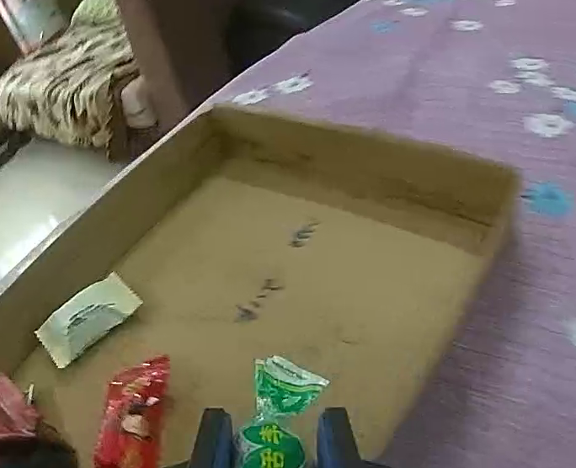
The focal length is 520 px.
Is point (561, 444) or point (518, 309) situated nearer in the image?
point (561, 444)

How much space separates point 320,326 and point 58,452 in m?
0.126

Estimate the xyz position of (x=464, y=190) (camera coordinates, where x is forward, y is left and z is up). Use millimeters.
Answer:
(239, -85, 22)

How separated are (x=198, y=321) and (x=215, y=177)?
0.388 feet

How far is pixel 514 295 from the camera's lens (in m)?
0.213

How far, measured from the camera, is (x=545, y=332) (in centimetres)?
19.6

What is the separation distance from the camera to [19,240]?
6.220 feet

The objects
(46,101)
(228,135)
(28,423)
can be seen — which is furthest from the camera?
(46,101)

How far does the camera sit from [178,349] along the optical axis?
0.771 ft

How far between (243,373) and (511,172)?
14.8cm

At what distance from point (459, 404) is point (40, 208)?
2147 mm

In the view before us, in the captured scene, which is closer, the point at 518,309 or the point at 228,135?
the point at 518,309

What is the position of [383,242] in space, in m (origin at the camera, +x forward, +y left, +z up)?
(0.252, -0.047, -0.004)

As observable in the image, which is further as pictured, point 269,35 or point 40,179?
point 40,179

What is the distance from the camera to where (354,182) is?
0.286 m

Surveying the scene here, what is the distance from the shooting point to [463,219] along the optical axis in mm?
250

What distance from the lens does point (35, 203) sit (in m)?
2.064

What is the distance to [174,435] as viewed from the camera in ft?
0.662

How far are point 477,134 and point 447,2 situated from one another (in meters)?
0.236

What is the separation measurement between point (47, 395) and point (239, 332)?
10.8 cm

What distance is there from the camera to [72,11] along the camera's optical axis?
9.546ft

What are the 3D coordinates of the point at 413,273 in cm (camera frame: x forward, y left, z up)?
(23.3, -5.8, -1.8)

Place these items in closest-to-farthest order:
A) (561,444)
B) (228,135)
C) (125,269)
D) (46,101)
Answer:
(561,444), (125,269), (228,135), (46,101)
